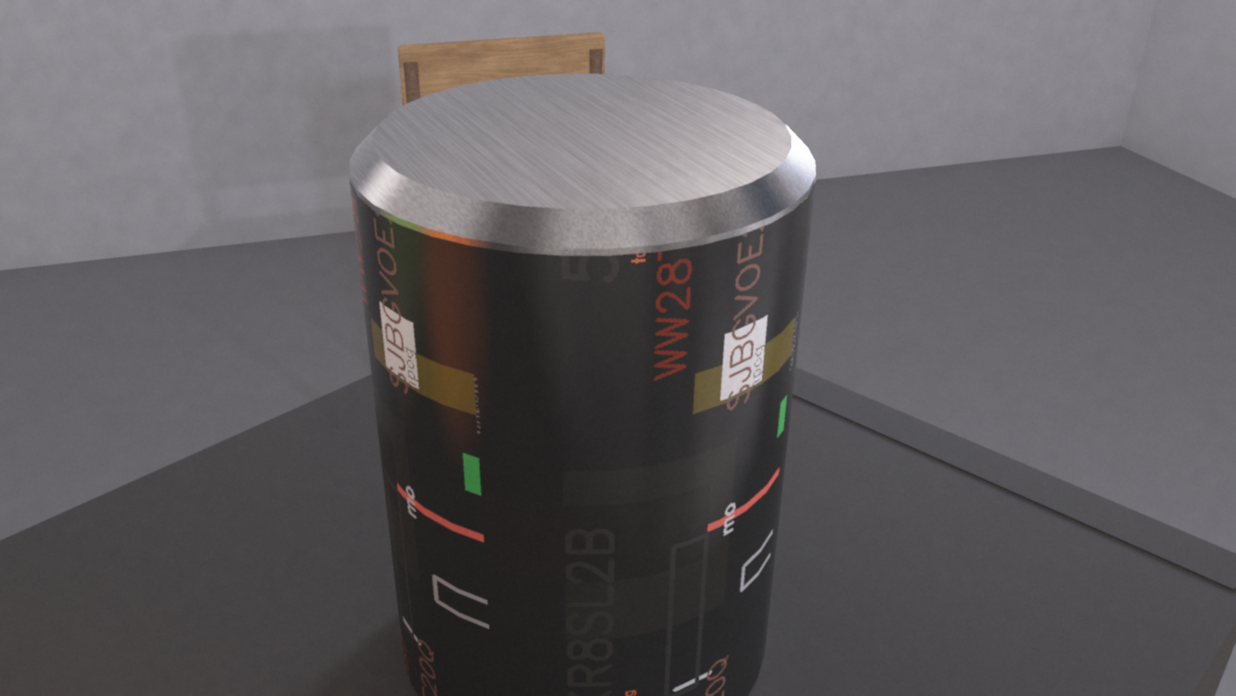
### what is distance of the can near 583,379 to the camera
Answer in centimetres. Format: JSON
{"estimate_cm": 15}

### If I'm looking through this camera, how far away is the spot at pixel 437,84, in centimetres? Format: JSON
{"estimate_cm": 218}

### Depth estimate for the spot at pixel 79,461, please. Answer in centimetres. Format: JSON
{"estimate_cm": 236}

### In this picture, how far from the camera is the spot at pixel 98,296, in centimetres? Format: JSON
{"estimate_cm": 304}

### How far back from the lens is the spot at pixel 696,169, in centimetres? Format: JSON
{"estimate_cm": 16}

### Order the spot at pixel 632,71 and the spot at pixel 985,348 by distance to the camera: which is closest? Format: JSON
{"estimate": "spot at pixel 985,348"}

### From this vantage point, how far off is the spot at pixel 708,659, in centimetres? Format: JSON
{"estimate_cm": 19}

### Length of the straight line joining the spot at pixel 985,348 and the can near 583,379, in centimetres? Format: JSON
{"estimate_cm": 286}

